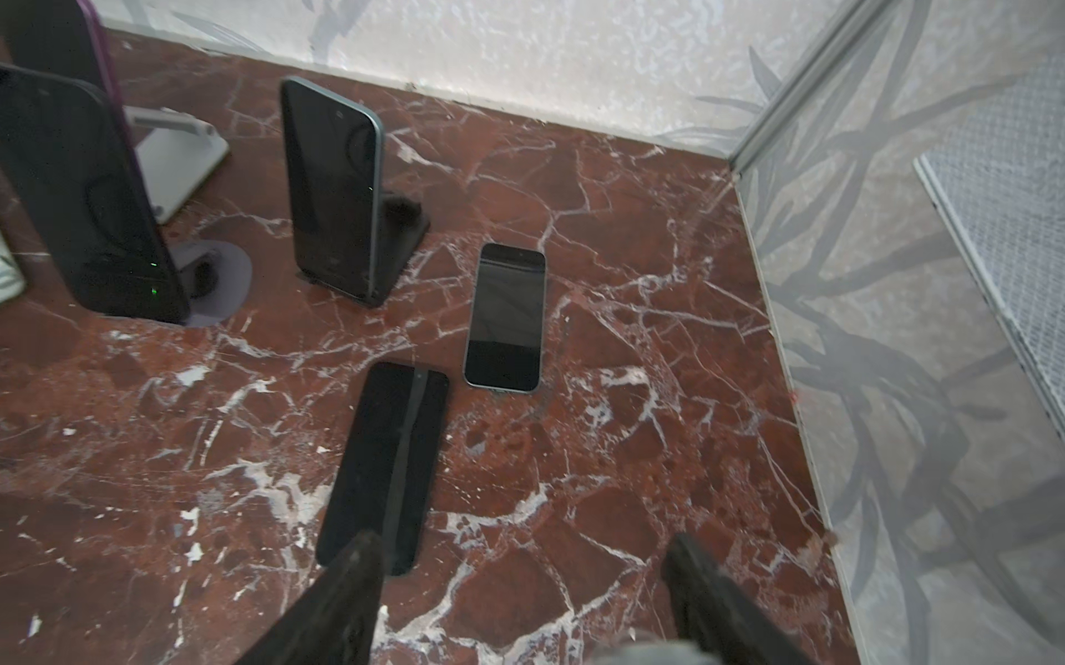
Should someone behind the camera, looking the same way, grab the black phone @ [86, 195] with their right or left hand if they want to reach across their body?
A) right
B) left
=> A) right
If you stood beside the camera facing the same way as the lens, which side is the black phone @ [86, 195] on, left or right?
A) right
B) left
=> B) left
